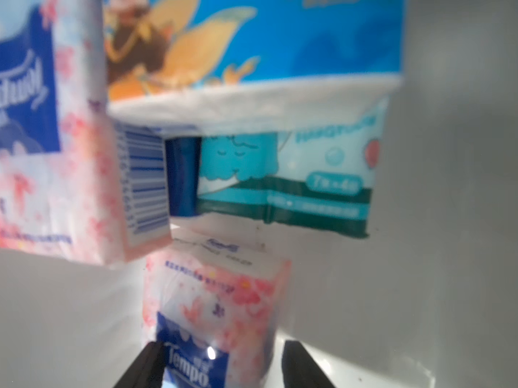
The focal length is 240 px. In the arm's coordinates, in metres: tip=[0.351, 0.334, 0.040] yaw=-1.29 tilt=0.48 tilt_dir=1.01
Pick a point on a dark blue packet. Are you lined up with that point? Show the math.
Dark blue packet: at (181, 148)
Where the gripper would land: (224, 354)
Offset right in the picture ≈ -0.009 m
Offset up in the picture ≈ 0.072 m
Picture right, in the arm's axes = (cos(yaw), sin(yaw)) = (cos(-1.29), sin(-1.29)) = (0.277, -0.961)
Picture up, in the arm's axes = (-sin(yaw), cos(yaw)) = (0.961, 0.277)
Move = offset right × picture right + offset up × picture up = -0.009 × (0.277, -0.961) + 0.072 × (0.961, 0.277) = (0.067, 0.029) m
New position = tip + move = (0.351, 0.334) + (0.067, 0.029) = (0.418, 0.363) m
Distance to move = √(0.067² + 0.029²) = 0.073 m
Lined up (within 0.02 m)? 0.073 ≥ 0.02, so no
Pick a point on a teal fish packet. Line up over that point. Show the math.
Teal fish packet: at (297, 177)
Where the gripper would land: (224, 354)
Offset right in the picture ≈ 0.025 m
Offset up in the picture ≈ 0.065 m
Picture right, in the arm's axes = (cos(yaw), sin(yaw)) = (cos(-1.29), sin(-1.29)) = (0.277, -0.961)
Picture up, in the arm's axes = (-sin(yaw), cos(yaw)) = (0.961, 0.277)
Move = offset right × picture right + offset up × picture up = 0.025 × (0.277, -0.961) + 0.065 × (0.961, 0.277) = (0.069, -0.006) m
New position = tip + move = (0.351, 0.334) + (0.069, -0.006) = (0.420, 0.328) m
Distance to move = √(0.069² + (-0.006)²) = 0.069 m
Lined up already (within 0.02 m)? 0.069 ≥ 0.02, so no
